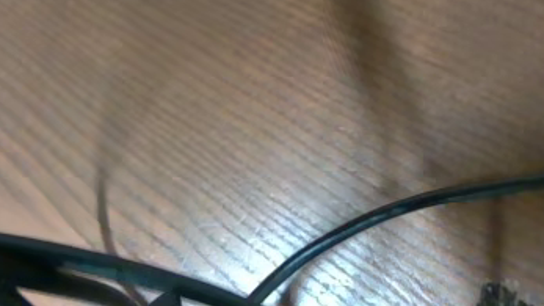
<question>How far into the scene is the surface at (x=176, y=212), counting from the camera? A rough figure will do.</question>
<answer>20 cm</answer>
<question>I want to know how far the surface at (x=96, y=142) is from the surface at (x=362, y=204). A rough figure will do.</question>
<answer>12 cm</answer>
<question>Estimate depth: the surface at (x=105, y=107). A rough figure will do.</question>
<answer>22 cm</answer>
